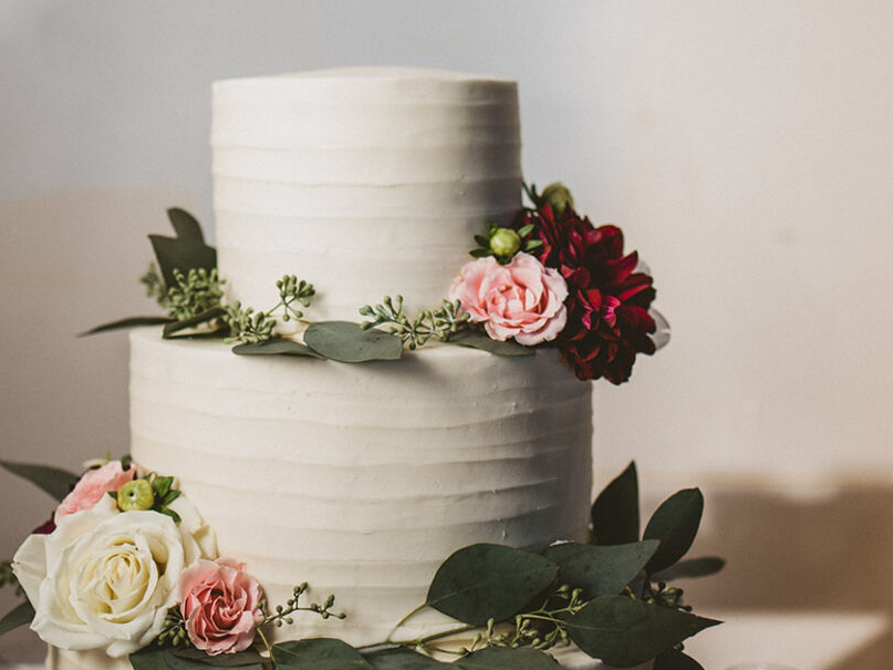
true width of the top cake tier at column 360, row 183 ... 0.149 meters
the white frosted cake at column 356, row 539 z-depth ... 0.980 meters
